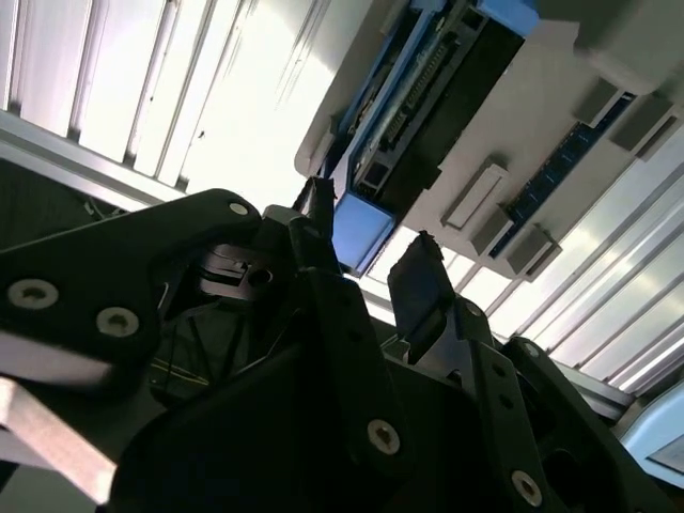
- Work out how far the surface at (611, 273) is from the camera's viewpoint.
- The camera sees the surface at (611, 273) at a depth of 355mm.
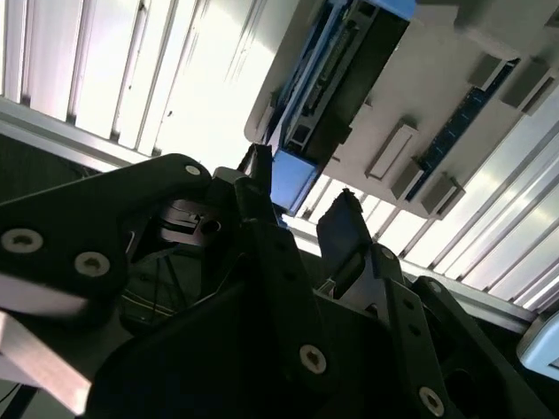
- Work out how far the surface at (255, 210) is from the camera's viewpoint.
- The camera sees the surface at (255, 210) at a depth of 105mm.
